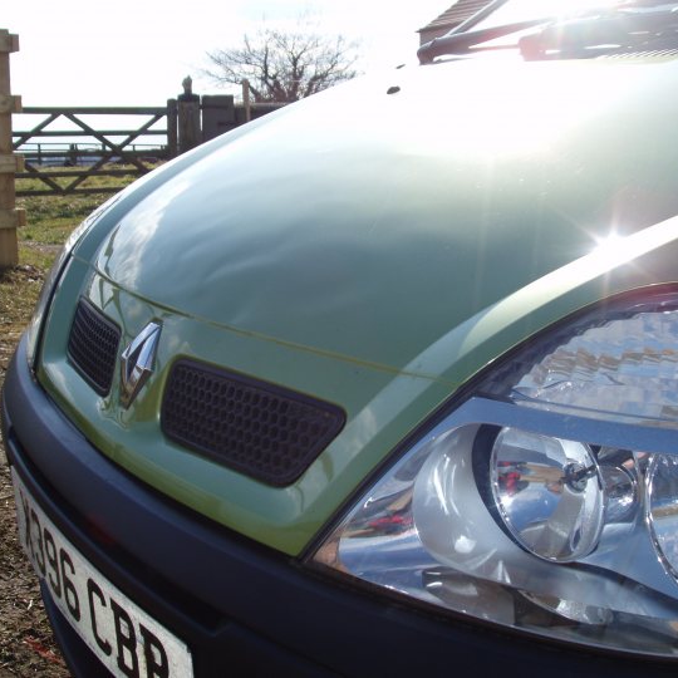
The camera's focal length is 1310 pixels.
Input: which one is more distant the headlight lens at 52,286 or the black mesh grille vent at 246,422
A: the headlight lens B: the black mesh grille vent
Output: A
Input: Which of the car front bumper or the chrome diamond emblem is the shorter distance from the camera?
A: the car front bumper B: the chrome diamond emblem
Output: A
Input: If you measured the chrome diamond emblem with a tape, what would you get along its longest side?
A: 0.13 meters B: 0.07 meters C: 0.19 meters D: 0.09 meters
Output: A
